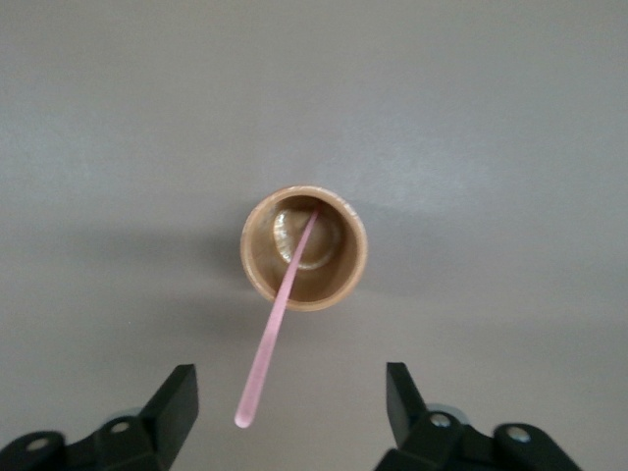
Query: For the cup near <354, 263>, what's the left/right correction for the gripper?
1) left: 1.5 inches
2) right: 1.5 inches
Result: 2
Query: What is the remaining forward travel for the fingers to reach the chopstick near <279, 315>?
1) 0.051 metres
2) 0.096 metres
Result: 1
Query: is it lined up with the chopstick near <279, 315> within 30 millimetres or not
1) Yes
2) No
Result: 1
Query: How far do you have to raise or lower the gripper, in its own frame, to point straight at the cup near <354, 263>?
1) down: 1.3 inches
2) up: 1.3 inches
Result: 2
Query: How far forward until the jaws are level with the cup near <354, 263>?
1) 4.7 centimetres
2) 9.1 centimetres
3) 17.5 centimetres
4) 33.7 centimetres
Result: 2
